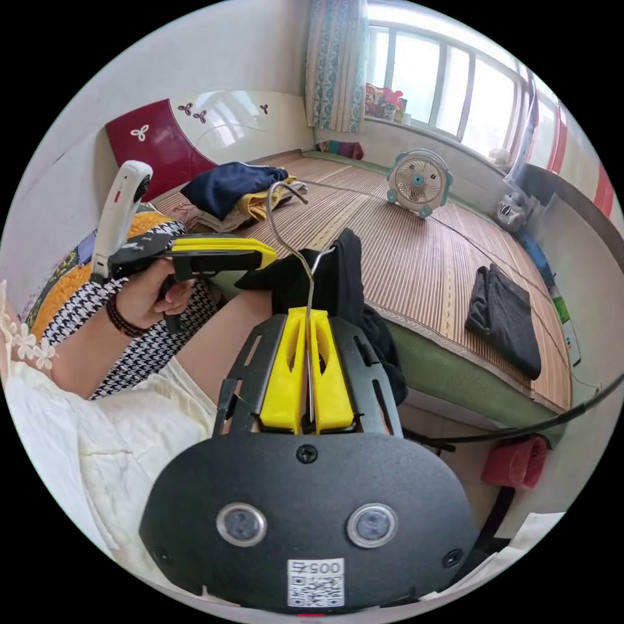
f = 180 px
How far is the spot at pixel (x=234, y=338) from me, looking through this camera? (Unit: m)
0.374 m
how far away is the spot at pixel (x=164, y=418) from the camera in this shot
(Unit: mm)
237 mm
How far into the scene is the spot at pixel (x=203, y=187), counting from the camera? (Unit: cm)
55.7 cm
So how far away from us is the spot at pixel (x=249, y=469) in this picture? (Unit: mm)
40 mm
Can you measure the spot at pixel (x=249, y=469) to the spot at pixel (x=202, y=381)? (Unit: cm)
37.4 cm
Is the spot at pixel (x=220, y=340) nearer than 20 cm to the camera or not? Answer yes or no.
no
